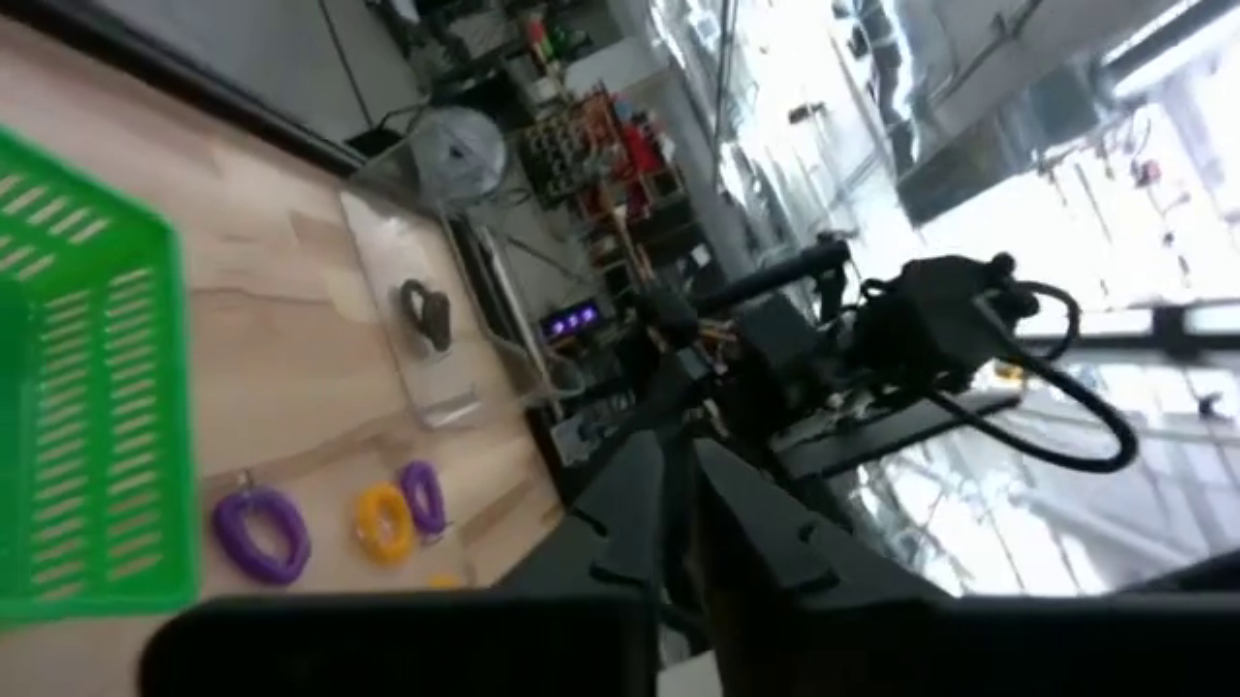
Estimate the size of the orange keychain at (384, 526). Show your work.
True size ≈ 5.6 cm
Edges: (374, 487), (395, 562)
Size in pixels = √((395 − 374)² + (562 − 487)²) = 78 px
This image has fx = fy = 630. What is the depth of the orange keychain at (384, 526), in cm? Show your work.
Depth = focal length × true size / size in pixels = 630 × 5.6 / 78 = 45.2 cm
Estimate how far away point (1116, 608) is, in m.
0.04
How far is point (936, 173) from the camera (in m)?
3.23
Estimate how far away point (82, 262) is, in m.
0.26
